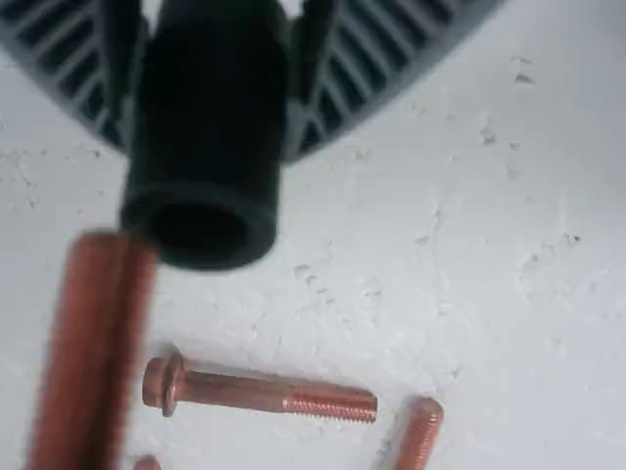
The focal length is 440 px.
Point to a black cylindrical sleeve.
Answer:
(205, 156)

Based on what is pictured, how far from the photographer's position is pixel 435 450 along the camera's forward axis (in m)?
0.190

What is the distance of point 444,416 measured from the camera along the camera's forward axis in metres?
0.197
